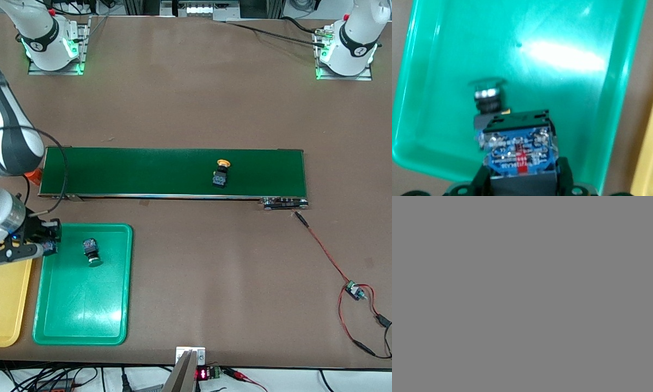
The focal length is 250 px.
- For this image, determine the depth of point 590,11. In inches, please.
- About 10.7 in.
- How far back from the lens is point 579,178? In inches, please.
- It's about 11.5 in away.
- distance from camera to point 561,37? In inches, please.
- 11.1 in.
